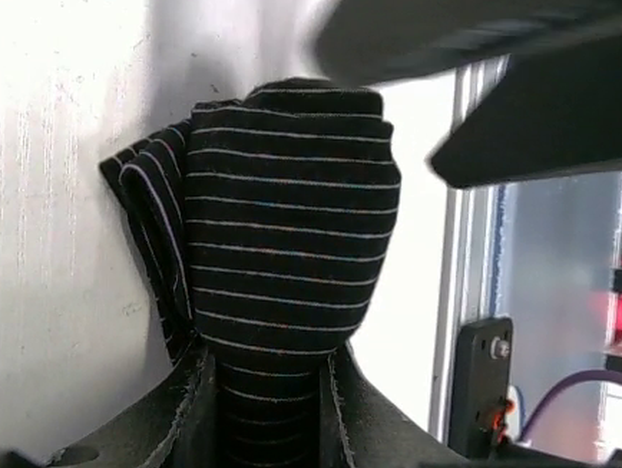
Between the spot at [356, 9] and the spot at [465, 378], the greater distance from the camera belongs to the spot at [465, 378].
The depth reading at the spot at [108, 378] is 0.13 m.
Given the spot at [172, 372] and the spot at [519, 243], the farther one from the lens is the spot at [519, 243].
